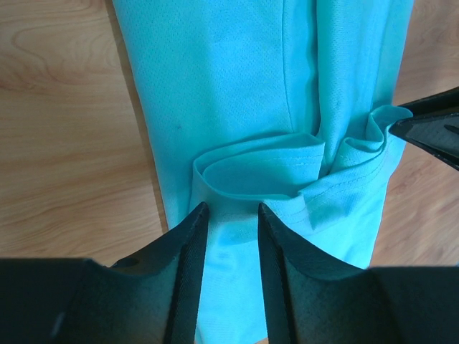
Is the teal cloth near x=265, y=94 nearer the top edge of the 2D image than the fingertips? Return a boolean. true
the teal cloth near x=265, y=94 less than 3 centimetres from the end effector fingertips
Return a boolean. false
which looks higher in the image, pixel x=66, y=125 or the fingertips pixel x=66, y=125
